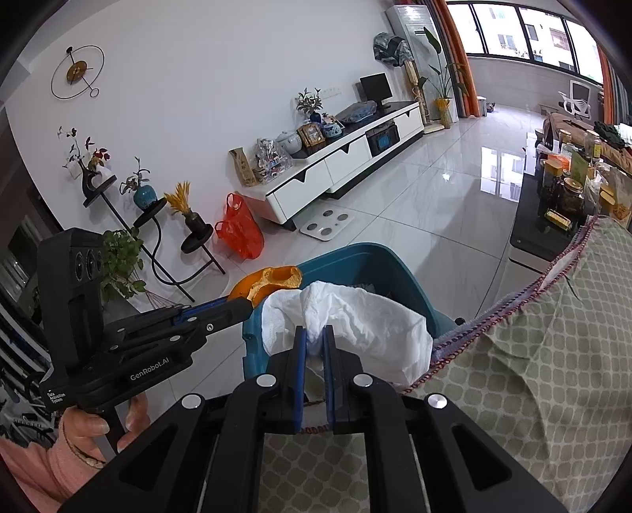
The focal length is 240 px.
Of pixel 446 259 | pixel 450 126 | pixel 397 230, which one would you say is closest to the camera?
pixel 446 259

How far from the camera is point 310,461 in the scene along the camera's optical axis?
104 millimetres

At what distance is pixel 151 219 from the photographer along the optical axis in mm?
1174

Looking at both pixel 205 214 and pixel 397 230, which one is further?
pixel 205 214

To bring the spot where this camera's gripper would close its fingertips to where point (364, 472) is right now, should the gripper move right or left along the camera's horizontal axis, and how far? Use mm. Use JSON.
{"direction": "right", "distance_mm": 26}

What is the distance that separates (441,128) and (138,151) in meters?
2.872

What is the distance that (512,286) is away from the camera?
556 millimetres

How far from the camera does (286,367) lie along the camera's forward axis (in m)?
0.089

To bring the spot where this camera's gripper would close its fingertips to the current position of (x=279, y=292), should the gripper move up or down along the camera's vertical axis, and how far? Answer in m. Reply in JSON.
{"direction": "up", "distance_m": 0.023}

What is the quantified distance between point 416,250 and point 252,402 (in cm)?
121.9

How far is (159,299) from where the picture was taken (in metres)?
1.409

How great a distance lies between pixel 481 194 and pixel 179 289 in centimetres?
207.0

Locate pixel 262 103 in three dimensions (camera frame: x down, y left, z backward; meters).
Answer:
(-1.201, 0.353, -1.405)

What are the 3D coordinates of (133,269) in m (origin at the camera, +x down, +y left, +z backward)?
(-0.014, 1.016, -1.111)

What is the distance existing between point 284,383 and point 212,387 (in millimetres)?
1215

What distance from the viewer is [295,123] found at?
1.624 metres

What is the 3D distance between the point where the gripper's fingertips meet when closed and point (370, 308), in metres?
0.036

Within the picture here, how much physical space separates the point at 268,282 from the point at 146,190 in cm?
124.0

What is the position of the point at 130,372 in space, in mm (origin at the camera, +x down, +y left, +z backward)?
(54, 96, -94)

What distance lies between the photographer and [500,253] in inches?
36.27

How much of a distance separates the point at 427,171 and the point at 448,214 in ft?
1.997

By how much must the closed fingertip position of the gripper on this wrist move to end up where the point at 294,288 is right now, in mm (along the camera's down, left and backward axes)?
(-23, 15, -69)

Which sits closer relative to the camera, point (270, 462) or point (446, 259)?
point (270, 462)

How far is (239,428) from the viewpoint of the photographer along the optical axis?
55mm

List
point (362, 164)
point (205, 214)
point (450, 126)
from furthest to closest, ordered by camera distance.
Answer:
point (450, 126) → point (362, 164) → point (205, 214)

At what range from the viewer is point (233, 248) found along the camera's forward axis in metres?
1.513
